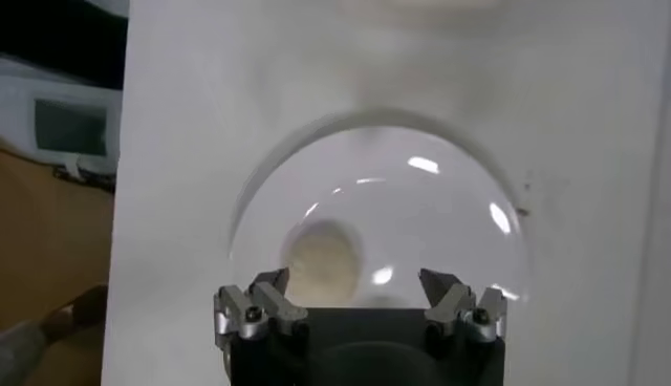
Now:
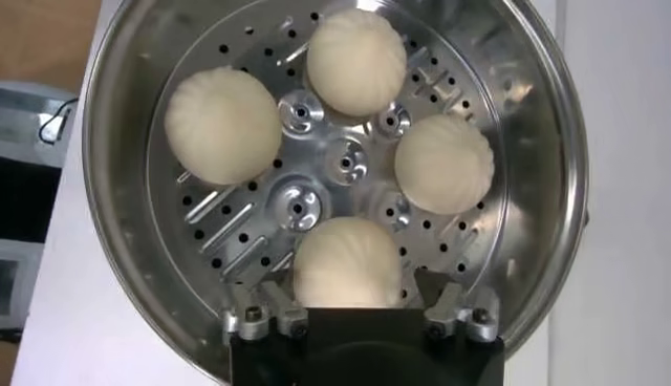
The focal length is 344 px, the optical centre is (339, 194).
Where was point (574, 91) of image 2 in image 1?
out of view
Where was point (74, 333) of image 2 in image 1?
[164, 28]
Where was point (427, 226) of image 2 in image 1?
out of view
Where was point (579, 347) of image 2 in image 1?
out of view
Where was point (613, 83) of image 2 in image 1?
out of view
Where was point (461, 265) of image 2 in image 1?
out of view
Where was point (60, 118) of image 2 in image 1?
out of view
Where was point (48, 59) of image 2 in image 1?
out of view
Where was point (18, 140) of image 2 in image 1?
out of view
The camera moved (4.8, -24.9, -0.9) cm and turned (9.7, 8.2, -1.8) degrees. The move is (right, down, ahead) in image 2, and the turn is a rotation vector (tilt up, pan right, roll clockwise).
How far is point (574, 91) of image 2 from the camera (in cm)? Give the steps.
Match in image 1: out of view, so can't triangulate
Depth ≈ 23.0 cm
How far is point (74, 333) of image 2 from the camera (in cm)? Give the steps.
Match in image 1: (164, 28)
Lens distortion: small
Without the rotation = (164, 28) rotated by (-9.7, -8.2, 1.8) degrees = (116, 78)
Disparity in y = 78 - 333 = -255 px
Pixels from centre = 78 - 194 = -116 px
Depth = (focal length * move down - pixels from centre * move ahead) / disparity = (344 * (-24.9) - (-116) * (-0.9)) / (-255) = (-8565.6 - 104.4) / (-255) = -8670 / (-255) = 34.0 cm
